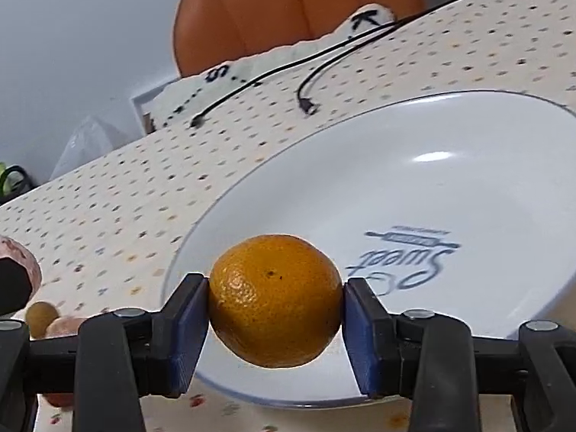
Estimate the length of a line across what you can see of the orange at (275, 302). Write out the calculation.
Real size ≈ 3.2 cm
Opposite edges: (275, 235), (275, 367)
Size in the image = 367 − 235 = 132 px
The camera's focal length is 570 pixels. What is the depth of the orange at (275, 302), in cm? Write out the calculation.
Distance from the camera = focal length × real size / size in the image = 570 × 3.2 / 132 = 13.8 cm
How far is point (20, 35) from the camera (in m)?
1.761
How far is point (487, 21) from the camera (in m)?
0.489
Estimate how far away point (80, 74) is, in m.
1.826
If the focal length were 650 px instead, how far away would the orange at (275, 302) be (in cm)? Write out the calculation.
Distance from the camera = focal length × real size / size in the image = 650 × 3.2 / 132 = 15.8 cm
